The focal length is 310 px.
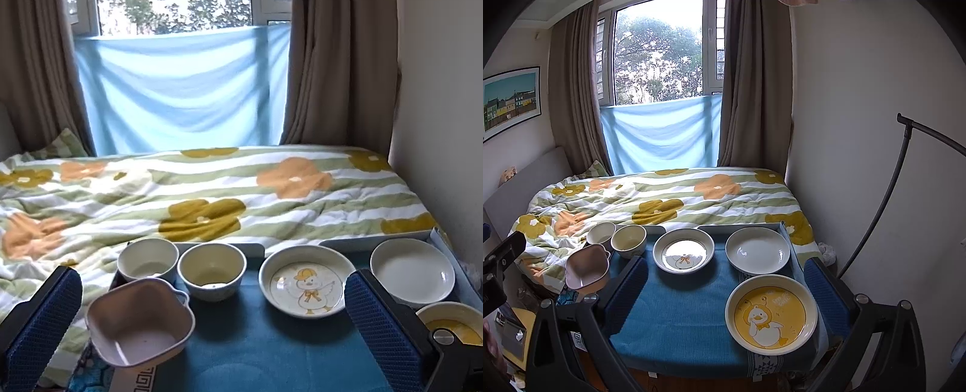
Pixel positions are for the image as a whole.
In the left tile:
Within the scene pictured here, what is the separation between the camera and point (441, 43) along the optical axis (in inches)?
35.46

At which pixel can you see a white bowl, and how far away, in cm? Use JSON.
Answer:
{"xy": [148, 261], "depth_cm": 56.4}

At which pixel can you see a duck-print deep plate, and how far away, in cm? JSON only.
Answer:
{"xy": [307, 282], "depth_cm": 53.7}

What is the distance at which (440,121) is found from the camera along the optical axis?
1.007m

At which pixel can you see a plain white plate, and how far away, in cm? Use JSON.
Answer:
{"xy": [412, 271], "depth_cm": 53.3}

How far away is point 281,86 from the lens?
5.195ft

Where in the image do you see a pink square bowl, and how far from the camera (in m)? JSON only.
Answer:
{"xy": [137, 330], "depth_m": 0.449}

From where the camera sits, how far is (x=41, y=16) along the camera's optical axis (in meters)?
1.145

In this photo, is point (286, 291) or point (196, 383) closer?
point (196, 383)

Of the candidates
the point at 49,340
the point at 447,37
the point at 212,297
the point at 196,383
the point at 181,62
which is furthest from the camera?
the point at 181,62

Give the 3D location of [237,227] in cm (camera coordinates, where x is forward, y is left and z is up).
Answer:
(97.0, 1.3, -9.7)

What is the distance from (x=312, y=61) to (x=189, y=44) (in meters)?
0.630

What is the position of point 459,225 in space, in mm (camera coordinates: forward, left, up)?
(920, -789, -115)

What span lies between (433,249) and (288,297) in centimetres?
31.4

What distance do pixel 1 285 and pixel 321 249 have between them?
0.891 m

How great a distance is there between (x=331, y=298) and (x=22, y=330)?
50.2cm

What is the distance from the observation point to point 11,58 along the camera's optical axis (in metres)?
1.238

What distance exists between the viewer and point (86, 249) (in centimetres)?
88.4

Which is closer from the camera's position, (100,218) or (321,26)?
(100,218)

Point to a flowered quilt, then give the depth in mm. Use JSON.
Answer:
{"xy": [175, 195], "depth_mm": 1152}

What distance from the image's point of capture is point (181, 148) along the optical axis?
5.570 ft

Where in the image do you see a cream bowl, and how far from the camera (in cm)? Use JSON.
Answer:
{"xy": [211, 271], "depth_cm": 54.8}

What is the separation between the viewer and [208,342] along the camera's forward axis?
1.442 feet
